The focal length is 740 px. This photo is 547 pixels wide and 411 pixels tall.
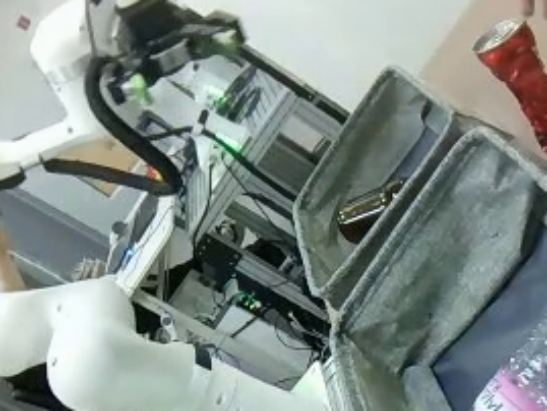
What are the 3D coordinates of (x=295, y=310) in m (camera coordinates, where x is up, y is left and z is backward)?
(-0.364, -0.078, -2.554)

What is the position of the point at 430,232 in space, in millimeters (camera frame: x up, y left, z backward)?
(-21, -130, -605)

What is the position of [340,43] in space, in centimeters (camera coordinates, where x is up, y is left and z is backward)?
(43.9, -18.0, -196.0)

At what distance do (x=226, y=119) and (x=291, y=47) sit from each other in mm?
572

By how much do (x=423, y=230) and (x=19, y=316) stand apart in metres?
0.49

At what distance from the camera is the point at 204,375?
3.114 feet

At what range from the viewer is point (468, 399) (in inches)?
21.67

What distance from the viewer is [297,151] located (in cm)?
307.4

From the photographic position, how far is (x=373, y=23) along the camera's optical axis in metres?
1.97

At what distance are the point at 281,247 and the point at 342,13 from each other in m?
0.98

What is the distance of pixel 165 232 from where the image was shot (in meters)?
2.44

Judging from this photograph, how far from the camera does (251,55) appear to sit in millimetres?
1885

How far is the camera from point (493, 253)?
58.5cm

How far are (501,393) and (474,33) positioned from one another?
1.974 feet

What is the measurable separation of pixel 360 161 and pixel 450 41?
0.749 feet

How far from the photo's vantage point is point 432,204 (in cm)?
60.1

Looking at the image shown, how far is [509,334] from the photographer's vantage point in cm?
55.2

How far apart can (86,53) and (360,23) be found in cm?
121.7
